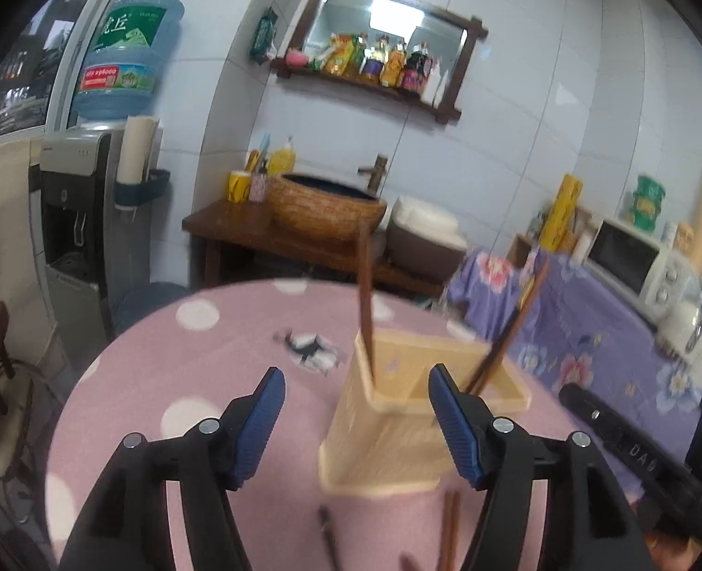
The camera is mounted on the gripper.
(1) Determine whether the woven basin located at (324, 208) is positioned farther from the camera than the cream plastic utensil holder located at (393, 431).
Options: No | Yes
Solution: Yes
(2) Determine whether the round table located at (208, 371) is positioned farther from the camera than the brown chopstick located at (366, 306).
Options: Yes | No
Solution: Yes
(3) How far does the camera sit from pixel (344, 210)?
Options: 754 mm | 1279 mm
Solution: 754 mm
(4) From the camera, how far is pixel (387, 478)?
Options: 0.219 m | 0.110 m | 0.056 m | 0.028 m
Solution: 0.219 m
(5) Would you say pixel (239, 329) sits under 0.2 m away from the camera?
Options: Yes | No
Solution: No
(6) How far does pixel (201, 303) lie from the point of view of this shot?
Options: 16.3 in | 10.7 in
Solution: 16.3 in
